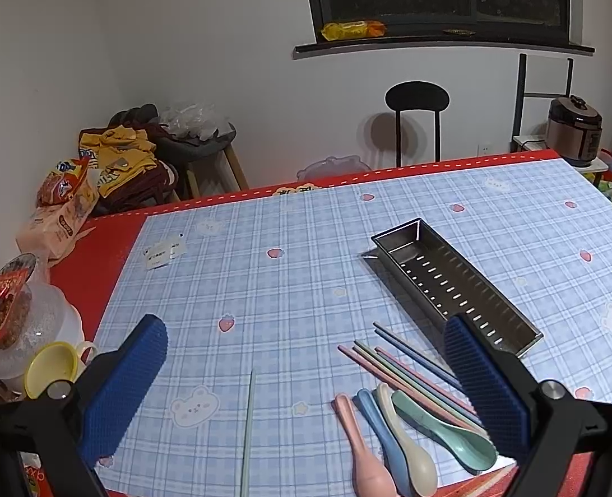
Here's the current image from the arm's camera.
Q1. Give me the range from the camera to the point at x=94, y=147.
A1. Approx. 94.8 cm.

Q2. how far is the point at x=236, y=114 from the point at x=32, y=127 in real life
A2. Approx. 83.3 cm.

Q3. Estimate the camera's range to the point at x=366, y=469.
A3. Approx. 30.2 cm.

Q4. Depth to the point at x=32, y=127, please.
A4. Approx. 69.6 cm.

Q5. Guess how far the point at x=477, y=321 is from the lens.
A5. Approx. 42.8 cm.

